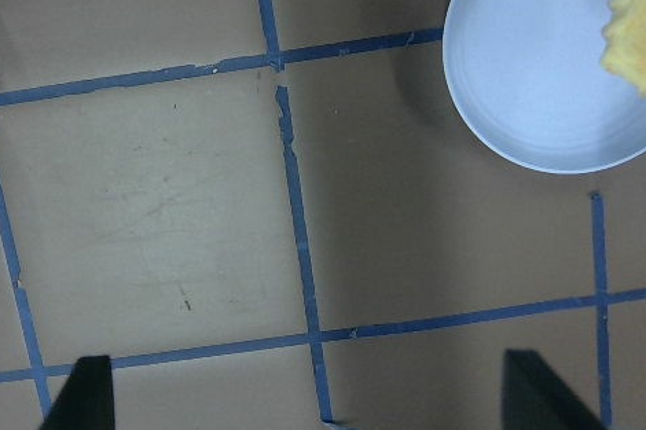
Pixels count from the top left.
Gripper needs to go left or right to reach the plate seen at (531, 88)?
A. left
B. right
B.
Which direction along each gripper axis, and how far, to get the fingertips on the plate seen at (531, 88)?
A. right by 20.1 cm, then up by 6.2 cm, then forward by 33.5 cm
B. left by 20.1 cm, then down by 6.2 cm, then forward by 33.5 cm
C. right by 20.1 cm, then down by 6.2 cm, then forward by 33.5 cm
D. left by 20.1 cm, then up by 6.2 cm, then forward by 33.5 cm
A.
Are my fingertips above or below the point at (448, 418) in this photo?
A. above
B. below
A.
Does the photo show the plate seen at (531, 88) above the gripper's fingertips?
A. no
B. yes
B.
